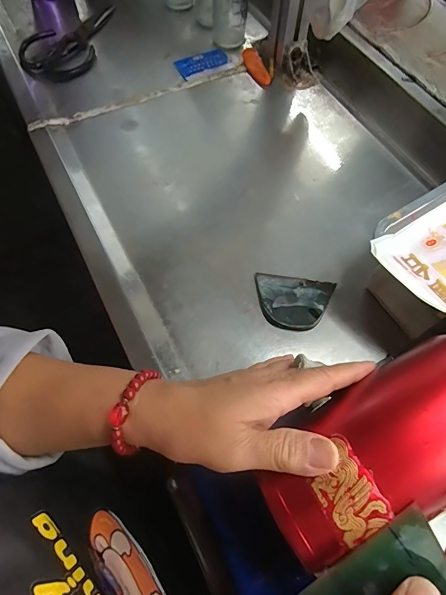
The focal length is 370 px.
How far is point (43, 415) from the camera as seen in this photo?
244 millimetres

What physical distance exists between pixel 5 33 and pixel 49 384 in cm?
63.4

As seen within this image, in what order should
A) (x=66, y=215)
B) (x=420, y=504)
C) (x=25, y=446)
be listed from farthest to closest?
(x=66, y=215)
(x=25, y=446)
(x=420, y=504)

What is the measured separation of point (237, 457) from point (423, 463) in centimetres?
10.8

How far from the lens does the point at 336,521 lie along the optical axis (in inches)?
7.77

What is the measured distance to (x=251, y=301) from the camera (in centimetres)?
38.4

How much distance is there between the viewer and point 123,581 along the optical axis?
10.92 inches

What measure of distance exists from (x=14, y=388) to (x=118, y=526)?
15.9 centimetres

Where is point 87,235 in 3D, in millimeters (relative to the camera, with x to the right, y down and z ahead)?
(-176, -81, 479)

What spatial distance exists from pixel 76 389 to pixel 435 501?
8.82 inches

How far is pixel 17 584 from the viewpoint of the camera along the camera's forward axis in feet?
0.58

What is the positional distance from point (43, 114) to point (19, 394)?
41.6 cm

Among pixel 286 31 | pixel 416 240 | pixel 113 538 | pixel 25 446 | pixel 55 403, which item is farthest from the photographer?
pixel 286 31

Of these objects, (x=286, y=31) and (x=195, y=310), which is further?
(x=286, y=31)

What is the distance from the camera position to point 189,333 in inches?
14.51

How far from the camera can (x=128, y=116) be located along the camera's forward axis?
52.1cm

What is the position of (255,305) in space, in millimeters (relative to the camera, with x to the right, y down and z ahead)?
(34, 8, 381)

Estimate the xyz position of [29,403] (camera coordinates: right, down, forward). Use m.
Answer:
(-0.127, 0.070, 0.243)

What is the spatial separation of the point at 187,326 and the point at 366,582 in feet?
0.80

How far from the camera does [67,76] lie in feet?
1.81

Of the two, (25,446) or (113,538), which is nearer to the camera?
(25,446)

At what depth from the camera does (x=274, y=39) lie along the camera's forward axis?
548 millimetres
